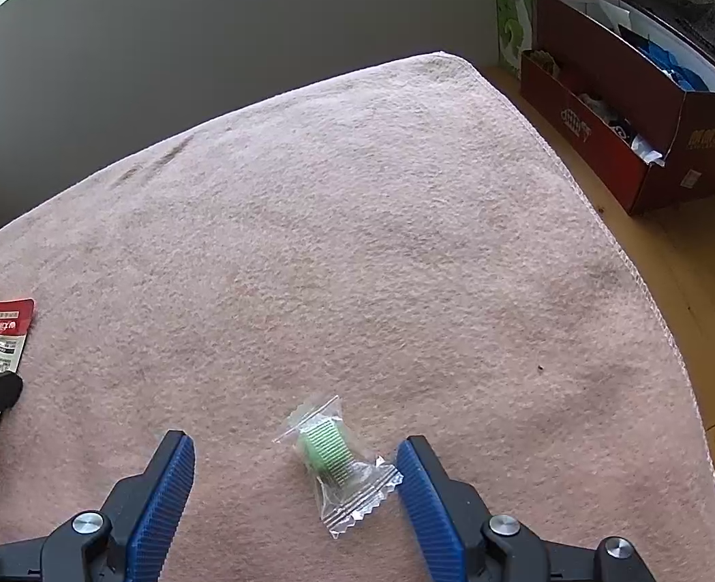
closest between pixel (527, 231) and the green wrapped candy at (335, 462)	the green wrapped candy at (335, 462)
nearer to lens (pixel (95, 321) / pixel (405, 33))	pixel (95, 321)
pixel (542, 334) range from camera	134 mm
3D distance between the green wrapped candy at (335, 462) and pixel (405, 33)	721 mm
direct distance pixel (542, 334)–pixel (300, 325)	87 mm
pixel (300, 325) depth value	154 mm
greater camera distance (pixel (148, 217), pixel (448, 48))	pixel (448, 48)
true distance pixel (148, 217) to pixel (448, 48)	672 mm
